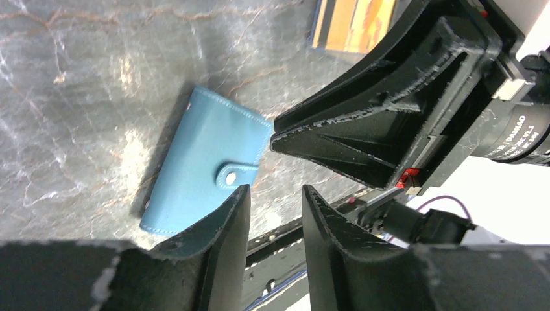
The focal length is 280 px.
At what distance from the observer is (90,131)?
16.0 cm

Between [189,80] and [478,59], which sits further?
[189,80]

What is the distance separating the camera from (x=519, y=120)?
0.444 feet

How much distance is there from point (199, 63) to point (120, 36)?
5.0 centimetres

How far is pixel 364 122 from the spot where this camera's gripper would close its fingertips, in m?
0.063

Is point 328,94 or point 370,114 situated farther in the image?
point 328,94

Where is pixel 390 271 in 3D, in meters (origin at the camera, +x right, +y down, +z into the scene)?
(0.017, 0.018, 0.043)

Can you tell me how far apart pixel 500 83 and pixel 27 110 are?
214 mm

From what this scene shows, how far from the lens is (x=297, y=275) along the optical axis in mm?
377

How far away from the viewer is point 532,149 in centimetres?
14.3

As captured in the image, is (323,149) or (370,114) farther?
(323,149)

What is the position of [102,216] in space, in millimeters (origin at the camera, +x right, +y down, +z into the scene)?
(-114, 38, 180)

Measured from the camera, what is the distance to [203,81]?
199 millimetres

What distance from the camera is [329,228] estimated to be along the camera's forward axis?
89 millimetres

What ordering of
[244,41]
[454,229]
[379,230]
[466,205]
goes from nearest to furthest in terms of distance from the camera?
[244,41] < [454,229] < [379,230] < [466,205]

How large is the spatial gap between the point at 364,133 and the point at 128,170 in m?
0.151

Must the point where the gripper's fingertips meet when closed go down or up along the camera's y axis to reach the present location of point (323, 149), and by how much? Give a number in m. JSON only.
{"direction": "up", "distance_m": 0.023}

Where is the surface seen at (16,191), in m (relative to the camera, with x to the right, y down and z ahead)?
(-0.138, 0.018, 0.146)

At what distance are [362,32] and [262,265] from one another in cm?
28.1

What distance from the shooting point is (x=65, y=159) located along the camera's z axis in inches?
6.15

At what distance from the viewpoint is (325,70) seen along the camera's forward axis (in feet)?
0.943

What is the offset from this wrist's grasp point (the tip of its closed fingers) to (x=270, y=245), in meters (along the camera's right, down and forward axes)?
(-0.009, 0.084, 0.172)

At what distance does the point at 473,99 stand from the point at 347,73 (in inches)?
2.74

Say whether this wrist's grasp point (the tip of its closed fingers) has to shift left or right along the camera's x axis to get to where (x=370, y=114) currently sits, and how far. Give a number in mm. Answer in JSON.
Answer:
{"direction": "right", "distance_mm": 49}

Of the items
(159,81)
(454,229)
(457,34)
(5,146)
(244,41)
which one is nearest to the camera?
(457,34)

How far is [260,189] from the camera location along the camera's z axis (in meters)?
0.277

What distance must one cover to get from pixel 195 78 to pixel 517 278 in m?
0.195
